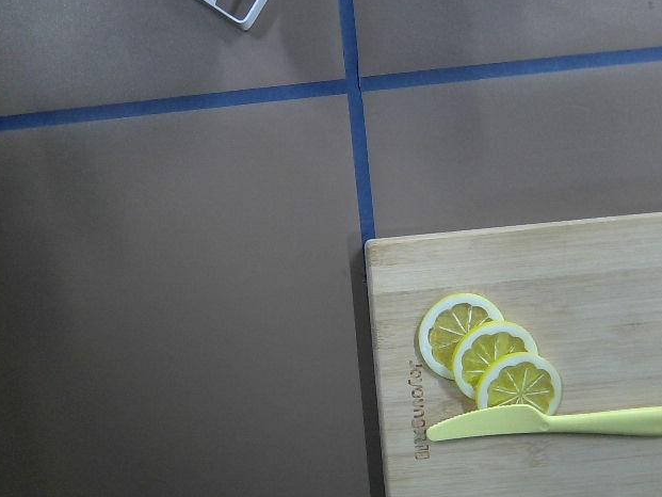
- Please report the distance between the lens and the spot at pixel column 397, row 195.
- 0.351 metres
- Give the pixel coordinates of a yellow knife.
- column 547, row 423
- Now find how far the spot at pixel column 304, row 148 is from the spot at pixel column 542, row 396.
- 0.237 metres
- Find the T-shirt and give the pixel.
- not in frame
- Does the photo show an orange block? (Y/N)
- N
